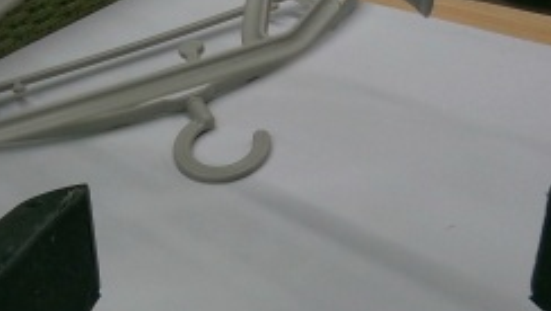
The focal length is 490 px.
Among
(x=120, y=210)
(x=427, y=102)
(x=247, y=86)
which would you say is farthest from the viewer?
(x=247, y=86)

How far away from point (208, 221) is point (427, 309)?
0.13 metres

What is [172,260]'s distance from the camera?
262mm

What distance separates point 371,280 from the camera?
0.802ft

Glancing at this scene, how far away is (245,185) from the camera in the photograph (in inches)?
11.81

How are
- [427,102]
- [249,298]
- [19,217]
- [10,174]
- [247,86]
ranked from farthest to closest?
[247,86] > [427,102] > [10,174] > [249,298] > [19,217]

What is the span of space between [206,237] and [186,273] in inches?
0.98

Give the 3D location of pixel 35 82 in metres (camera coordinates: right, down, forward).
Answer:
(-0.195, -0.059, 0.398)

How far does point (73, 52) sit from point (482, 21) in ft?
1.23

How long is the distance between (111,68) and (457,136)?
0.919ft

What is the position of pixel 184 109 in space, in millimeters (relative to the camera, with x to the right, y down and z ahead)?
(-67, -33, 359)

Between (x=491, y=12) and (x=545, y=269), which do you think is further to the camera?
(x=491, y=12)

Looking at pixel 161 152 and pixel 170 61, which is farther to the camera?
pixel 170 61

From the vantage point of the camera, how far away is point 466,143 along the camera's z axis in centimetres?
31.5

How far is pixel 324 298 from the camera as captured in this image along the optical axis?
0.24 metres

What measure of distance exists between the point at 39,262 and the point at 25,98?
36.4 cm

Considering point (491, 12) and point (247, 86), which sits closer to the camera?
point (247, 86)

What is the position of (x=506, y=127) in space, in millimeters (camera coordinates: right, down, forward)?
(152, -18, 324)

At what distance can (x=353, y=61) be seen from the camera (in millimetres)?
395

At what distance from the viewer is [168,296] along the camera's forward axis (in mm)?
245

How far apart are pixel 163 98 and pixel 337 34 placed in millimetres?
164

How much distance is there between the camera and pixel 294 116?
1.145ft

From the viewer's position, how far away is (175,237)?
0.27 m
